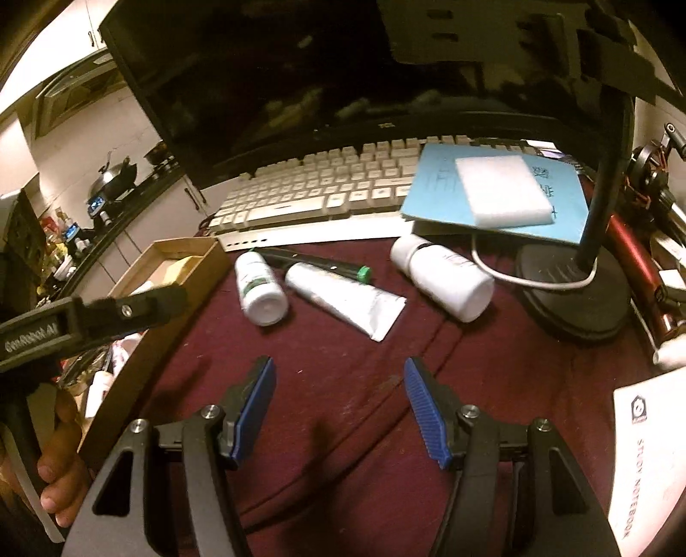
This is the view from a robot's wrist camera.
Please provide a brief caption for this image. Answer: Gripper facing bottles and a tube on a cluttered desk
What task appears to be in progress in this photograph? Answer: A gripper appears to be positioned to pick up or sort small items on a cloth-covered table.
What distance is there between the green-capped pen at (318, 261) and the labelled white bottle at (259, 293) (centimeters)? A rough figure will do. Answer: 6 cm
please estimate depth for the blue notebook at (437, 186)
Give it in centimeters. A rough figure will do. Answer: 21 cm
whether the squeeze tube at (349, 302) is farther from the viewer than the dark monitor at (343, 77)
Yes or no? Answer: no
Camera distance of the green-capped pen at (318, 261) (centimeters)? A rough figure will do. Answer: 22 cm
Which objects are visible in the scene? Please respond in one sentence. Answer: The scene includes a dark screen, a keyboard, white bottles, a white tube, a green-tipped pen, a blue booklet, a white block, a black stand, a cardboard box, a study notebook and a hand beside gripper parts.
